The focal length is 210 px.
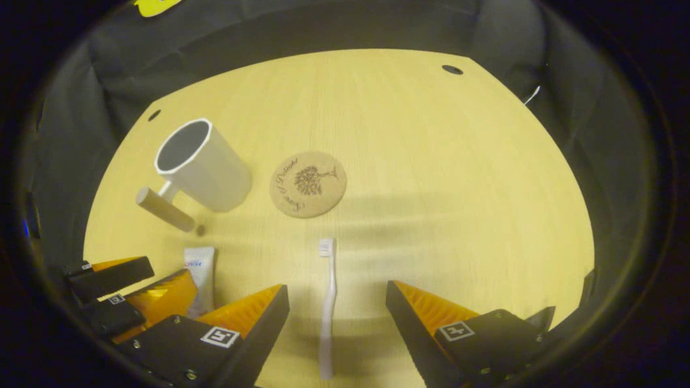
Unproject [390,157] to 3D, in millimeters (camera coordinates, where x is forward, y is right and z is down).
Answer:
(264, 58, -53)

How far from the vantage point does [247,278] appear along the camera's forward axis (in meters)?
0.194

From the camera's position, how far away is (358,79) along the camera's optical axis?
391 millimetres

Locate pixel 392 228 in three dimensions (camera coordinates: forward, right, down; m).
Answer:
(0.215, 0.049, 0.039)

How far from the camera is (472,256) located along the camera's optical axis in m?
0.189

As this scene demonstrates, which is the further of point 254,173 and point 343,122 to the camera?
point 343,122

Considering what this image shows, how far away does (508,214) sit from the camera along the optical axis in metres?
0.204

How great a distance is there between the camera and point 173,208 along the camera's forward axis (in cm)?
17.3

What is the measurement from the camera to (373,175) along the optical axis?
25.2 cm

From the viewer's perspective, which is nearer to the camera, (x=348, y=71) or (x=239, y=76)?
(x=348, y=71)

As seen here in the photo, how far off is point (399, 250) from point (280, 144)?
23.1cm

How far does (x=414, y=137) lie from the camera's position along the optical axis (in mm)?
280

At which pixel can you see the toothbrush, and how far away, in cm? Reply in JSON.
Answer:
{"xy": [326, 308], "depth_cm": 17.3}

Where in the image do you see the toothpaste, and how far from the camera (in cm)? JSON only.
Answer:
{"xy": [200, 275], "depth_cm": 18.8}

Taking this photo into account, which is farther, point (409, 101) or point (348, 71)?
point (348, 71)

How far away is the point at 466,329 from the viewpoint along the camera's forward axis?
0.215 ft

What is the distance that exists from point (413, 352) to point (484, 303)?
0.137m

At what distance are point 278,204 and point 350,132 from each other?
0.505 ft

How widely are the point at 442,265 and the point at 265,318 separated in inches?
6.78
